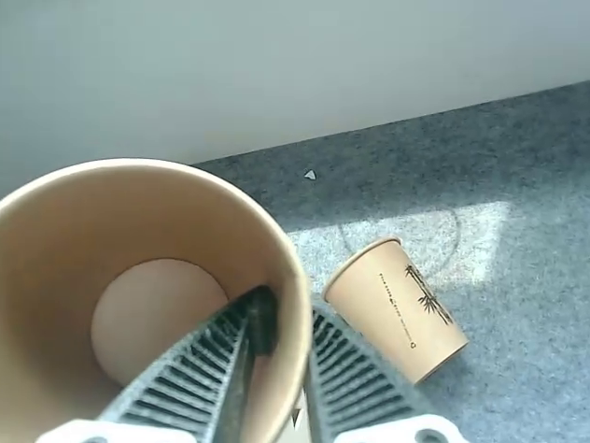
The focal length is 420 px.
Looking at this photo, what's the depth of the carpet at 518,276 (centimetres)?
31.4 centimetres
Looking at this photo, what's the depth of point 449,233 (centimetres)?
34.5 centimetres
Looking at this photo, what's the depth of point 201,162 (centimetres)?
47.2 centimetres
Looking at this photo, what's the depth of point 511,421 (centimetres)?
27.7 centimetres
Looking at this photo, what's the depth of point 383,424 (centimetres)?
7.8 centimetres
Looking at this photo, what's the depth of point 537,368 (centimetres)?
28.5 centimetres
